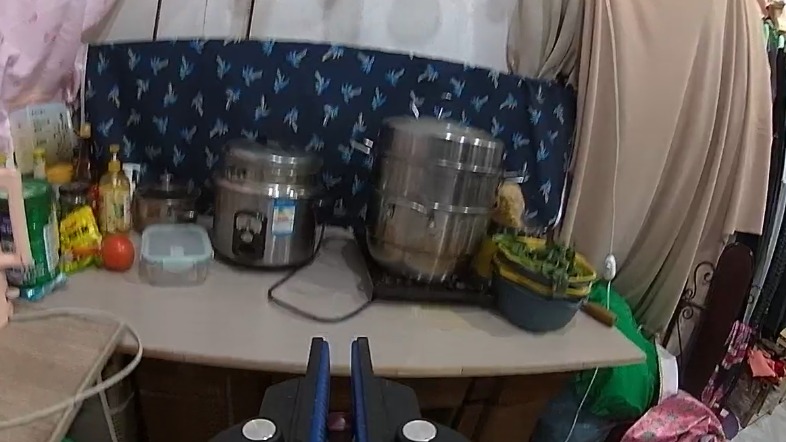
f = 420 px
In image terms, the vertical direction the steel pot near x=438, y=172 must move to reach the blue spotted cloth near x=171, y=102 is up.
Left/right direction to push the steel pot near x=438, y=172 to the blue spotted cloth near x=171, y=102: left.
